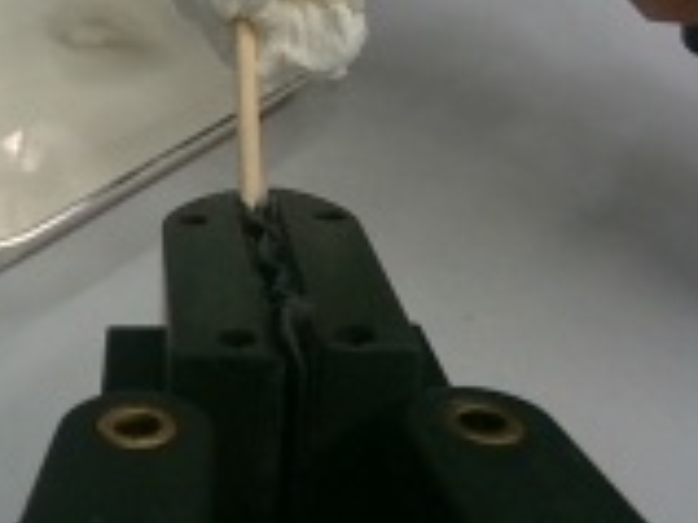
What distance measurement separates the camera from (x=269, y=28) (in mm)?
106

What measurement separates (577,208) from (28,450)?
0.18 meters

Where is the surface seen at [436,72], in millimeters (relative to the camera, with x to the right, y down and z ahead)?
(26, -61, 316)

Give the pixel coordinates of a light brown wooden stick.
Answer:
[243, 120]

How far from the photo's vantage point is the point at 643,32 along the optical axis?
0.38 meters

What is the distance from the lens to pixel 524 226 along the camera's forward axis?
0.929 ft

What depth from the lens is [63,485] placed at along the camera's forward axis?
0.06 metres

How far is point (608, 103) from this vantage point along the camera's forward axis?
1.103ft

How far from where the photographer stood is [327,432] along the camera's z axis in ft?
0.26

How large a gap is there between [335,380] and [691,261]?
0.24 meters

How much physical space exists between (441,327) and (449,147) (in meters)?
0.07

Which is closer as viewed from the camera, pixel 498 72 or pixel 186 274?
pixel 186 274

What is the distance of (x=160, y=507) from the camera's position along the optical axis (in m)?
0.06

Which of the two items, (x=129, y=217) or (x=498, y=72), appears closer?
(x=129, y=217)

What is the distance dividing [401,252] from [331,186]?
0.086ft

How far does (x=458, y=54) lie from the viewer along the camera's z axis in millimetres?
326

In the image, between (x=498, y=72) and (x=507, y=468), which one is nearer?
(x=507, y=468)

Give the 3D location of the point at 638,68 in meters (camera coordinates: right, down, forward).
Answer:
(0.098, -0.068, 0.358)
